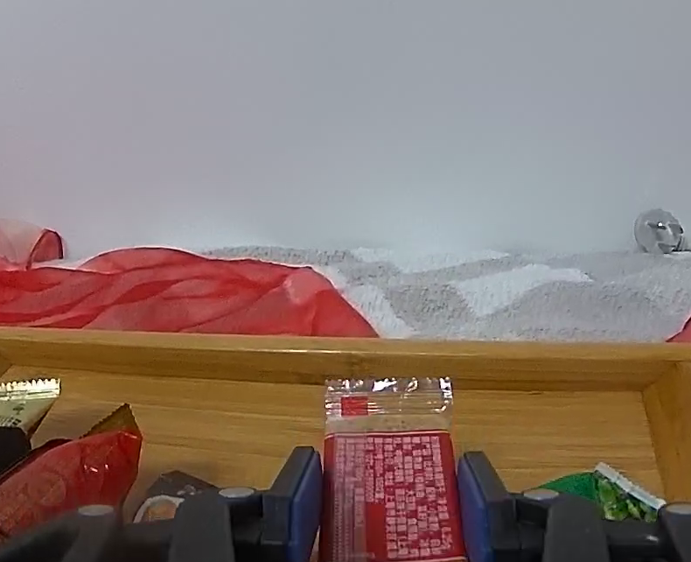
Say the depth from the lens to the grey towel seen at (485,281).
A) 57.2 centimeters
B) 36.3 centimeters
B) 36.3 centimeters
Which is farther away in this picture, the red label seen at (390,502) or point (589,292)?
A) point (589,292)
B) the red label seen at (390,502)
A) point (589,292)
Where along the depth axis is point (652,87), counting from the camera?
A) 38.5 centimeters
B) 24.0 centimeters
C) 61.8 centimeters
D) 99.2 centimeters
A) 38.5 centimeters
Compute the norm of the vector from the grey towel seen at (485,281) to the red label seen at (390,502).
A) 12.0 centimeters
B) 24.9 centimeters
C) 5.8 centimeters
B) 24.9 centimeters
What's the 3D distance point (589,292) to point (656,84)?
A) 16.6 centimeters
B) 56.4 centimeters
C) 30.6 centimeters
A) 16.6 centimeters
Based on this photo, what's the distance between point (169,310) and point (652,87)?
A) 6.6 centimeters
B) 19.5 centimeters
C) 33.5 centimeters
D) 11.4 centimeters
C) 33.5 centimeters
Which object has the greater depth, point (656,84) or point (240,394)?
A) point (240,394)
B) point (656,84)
B) point (656,84)
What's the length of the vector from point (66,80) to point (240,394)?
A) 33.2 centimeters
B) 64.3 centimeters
A) 33.2 centimeters
